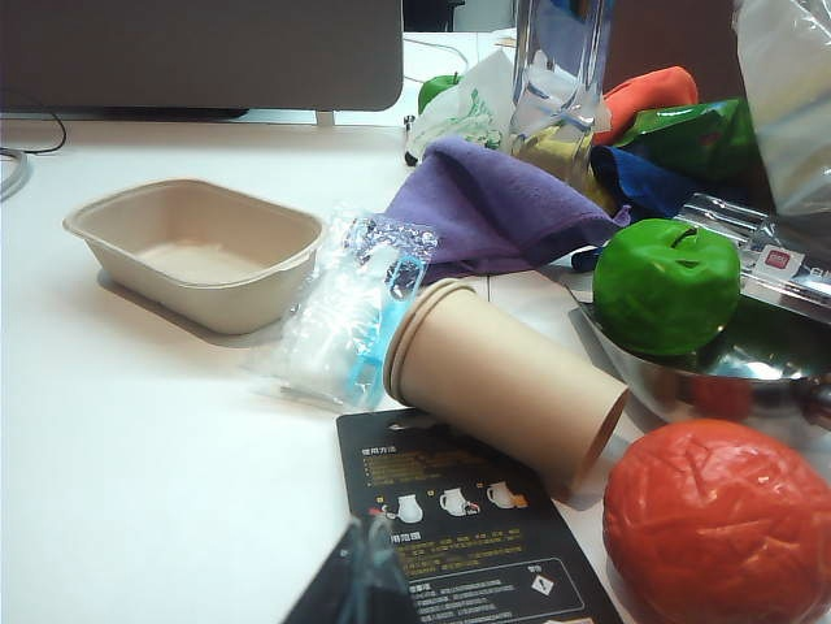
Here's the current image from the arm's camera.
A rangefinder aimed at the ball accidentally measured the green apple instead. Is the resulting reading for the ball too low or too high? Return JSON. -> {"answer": "too high"}
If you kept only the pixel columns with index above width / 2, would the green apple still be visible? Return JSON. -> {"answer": "yes"}
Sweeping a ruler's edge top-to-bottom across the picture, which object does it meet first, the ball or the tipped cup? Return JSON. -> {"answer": "the tipped cup"}
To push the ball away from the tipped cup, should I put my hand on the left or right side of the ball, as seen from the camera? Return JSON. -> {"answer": "left"}
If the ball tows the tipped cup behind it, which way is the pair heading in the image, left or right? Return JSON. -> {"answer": "right"}
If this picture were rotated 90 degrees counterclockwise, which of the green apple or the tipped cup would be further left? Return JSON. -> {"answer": "the green apple"}
